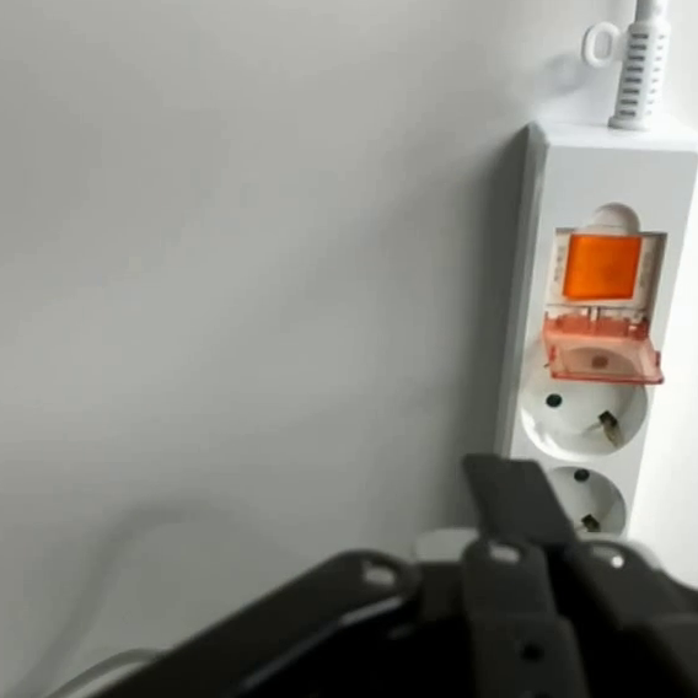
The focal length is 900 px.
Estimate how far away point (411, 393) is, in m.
0.339
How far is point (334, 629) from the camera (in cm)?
10.8
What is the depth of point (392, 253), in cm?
31.6
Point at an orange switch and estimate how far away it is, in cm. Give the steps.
Pixel: (602, 256)
Endpoints: (567, 266), (638, 268)
Size in the image = √((638 - 567)² + (268 - 266)²) = 71 px
Physical size ≈ 2.1 cm
Depth = focal length × physical size / size in the image = 900 × 2.1 / 71 = 26.6 cm
